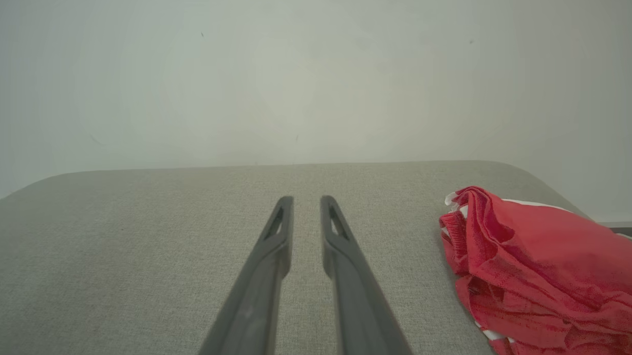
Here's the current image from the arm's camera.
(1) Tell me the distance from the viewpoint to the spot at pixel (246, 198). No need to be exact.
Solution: Approximately 37 cm.
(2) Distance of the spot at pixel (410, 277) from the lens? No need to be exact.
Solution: Maybe 25 cm.
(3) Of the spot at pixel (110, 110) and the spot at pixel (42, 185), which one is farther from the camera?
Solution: The more distant is the spot at pixel (110, 110).
